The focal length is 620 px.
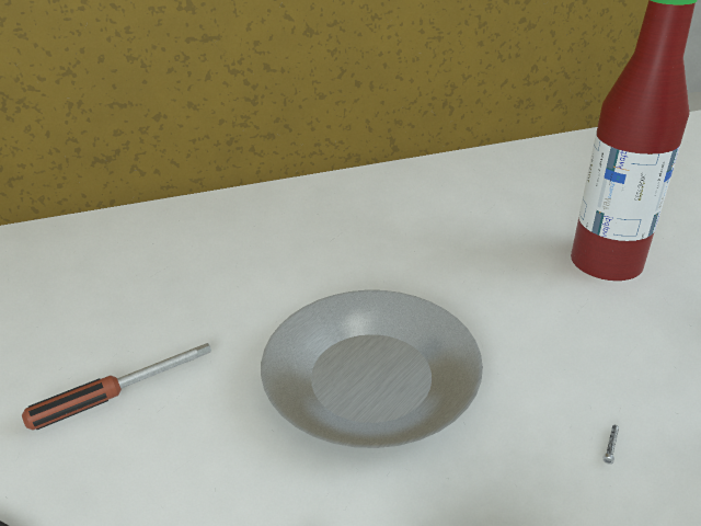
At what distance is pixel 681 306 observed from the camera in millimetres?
488

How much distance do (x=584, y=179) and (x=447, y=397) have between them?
36.3 cm

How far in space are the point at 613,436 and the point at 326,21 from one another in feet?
1.781

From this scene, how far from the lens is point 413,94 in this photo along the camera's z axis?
31.44 inches

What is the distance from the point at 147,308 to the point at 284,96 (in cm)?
35.1

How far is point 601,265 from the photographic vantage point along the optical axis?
51.3 cm

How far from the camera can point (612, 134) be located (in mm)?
457

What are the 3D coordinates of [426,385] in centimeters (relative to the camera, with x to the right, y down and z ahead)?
(5.2, 8.3, 42.4)

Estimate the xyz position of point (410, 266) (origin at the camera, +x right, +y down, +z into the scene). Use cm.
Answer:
(5.2, 0.3, 54.3)

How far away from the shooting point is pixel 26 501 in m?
0.366

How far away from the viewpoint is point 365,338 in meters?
0.465

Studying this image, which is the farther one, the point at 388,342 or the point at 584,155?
the point at 584,155

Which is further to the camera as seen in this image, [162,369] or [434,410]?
[162,369]

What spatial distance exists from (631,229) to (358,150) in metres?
0.412

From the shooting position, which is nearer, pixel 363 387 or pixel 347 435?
pixel 347 435

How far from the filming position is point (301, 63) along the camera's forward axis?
73.5 cm

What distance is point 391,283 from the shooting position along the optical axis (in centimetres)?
52.5
